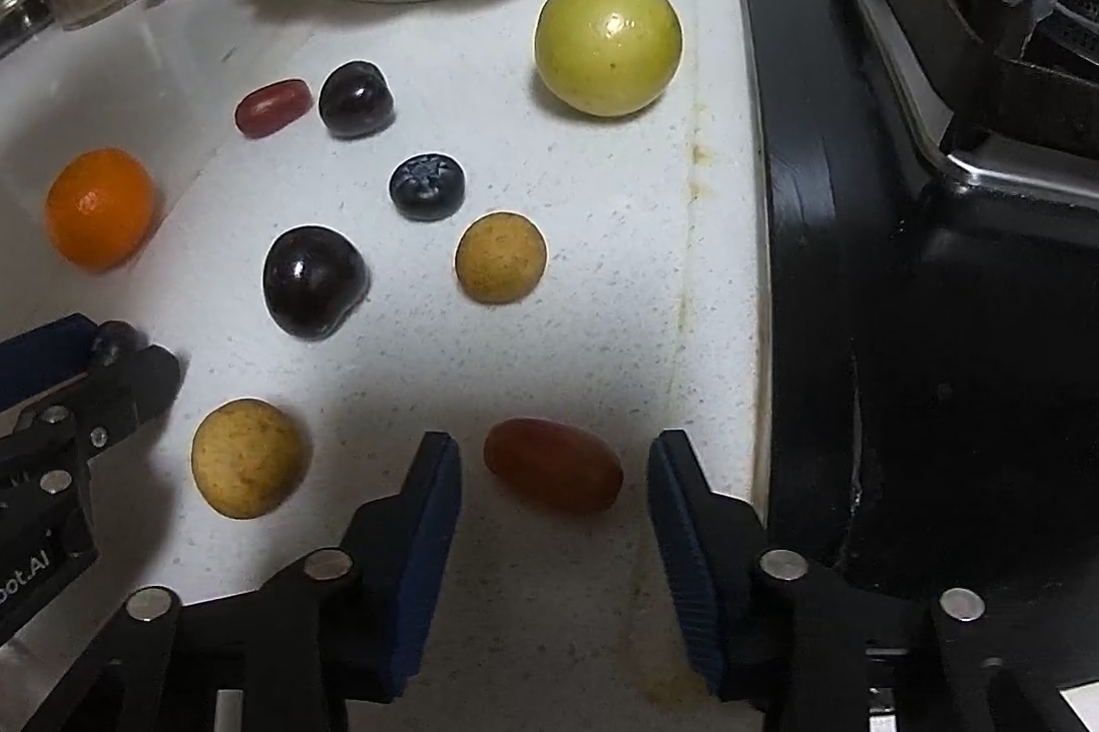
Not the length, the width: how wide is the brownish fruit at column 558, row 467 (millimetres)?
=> 17
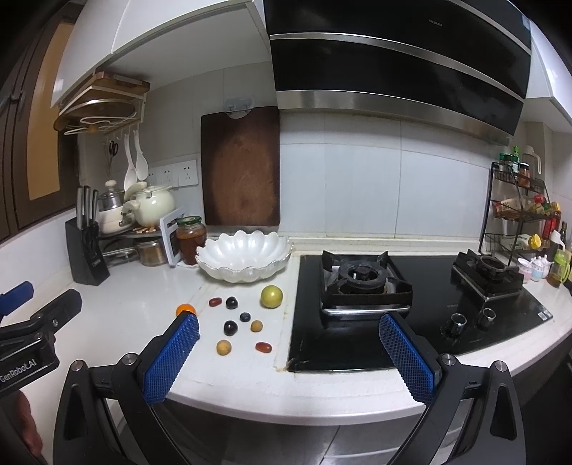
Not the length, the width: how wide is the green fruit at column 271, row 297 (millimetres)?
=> 46
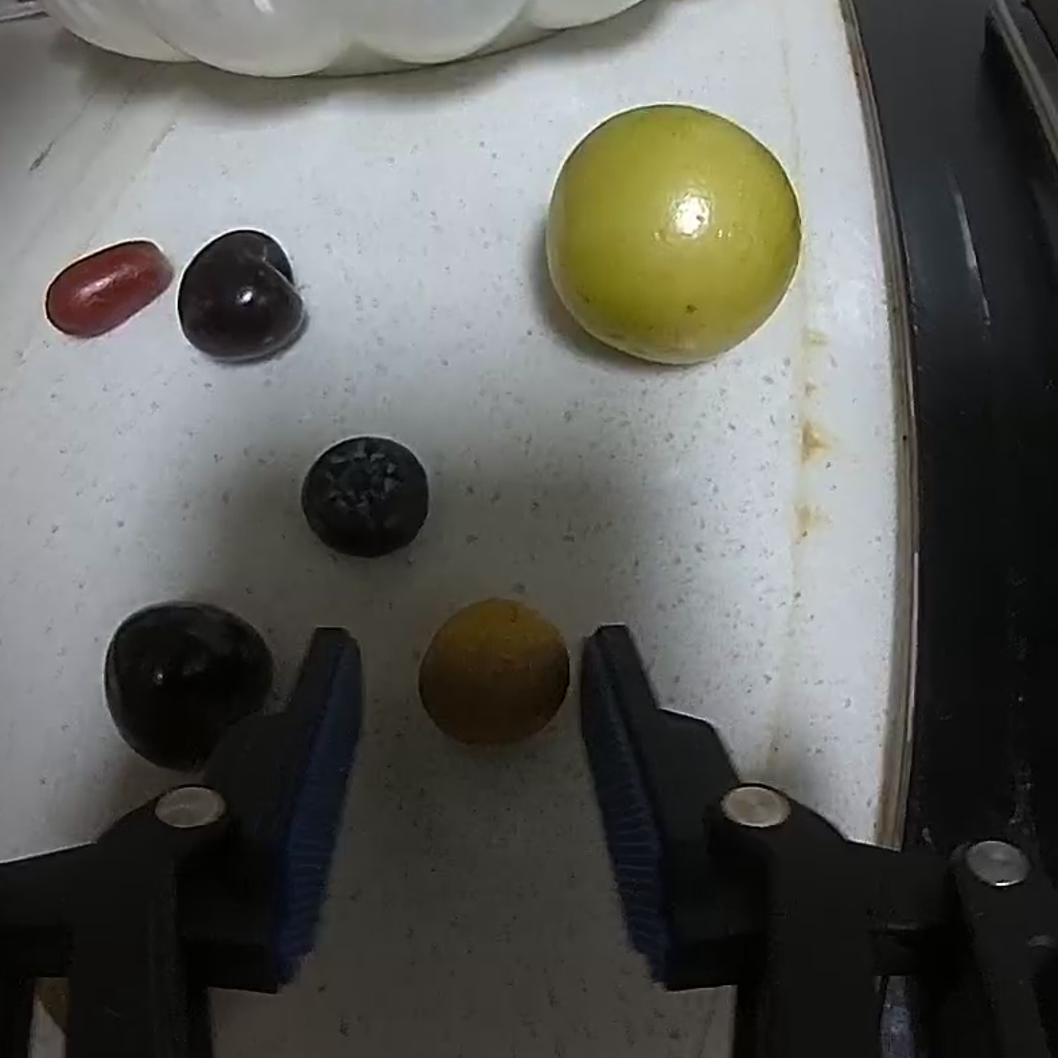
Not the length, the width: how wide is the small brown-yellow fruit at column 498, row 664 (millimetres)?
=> 21
